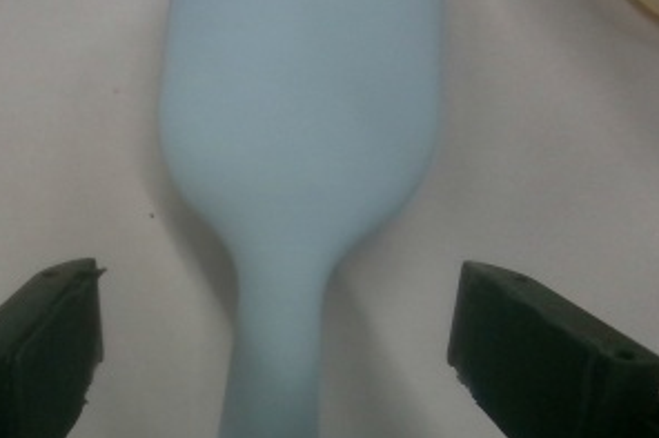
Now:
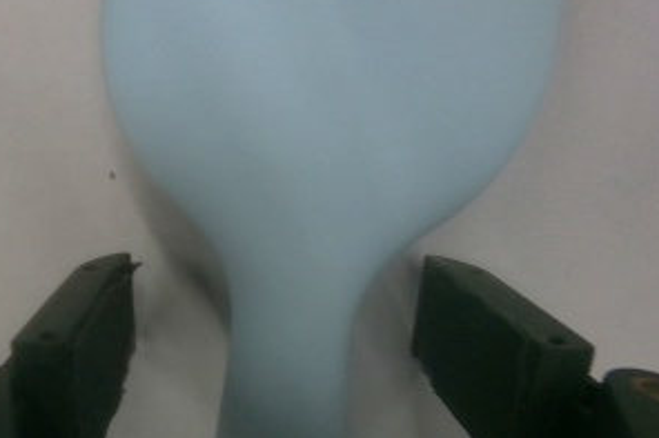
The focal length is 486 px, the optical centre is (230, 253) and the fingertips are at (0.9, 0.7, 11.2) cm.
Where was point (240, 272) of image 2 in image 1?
[246, 261]
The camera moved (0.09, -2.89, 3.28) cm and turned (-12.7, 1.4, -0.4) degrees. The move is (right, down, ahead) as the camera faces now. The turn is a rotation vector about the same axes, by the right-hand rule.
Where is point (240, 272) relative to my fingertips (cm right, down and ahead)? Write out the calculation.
Same point in image 1: (246, 261)
Lens distortion: small
With the camera's turn undone = (246, 261) rotated by (12.7, -1.4, 0.4) degrees = (235, 152)
Shift in y = 152 − 272 = -120 px
Pixels from centre = 152 − 253 = -101 px
Depth = (focal length × move down − pixels from centre × move ahead) / shift = (486 × (-2.89) − (-101) × 3.28) / (-120) = (-1404.54 − (-331.28)) / (-120) = -1073.26 / (-120) = 8.9 cm
Right of the camera = (x − centre x) × depth / focal length = (240 − 230) × 8.9 / 486 = 0.2 cm
Down from the camera = (y − centre y) × depth / focal length = (272 − 253) × 8.9 / 486 = 0.3 cm
From the fingertips = (right, down, depth) − fingertips = (0.2, 0.3, 8.9) − (0.9, 0.7, 11.2) = (-0.7, -0.4, -2.3) cm
Between the fingers? yes
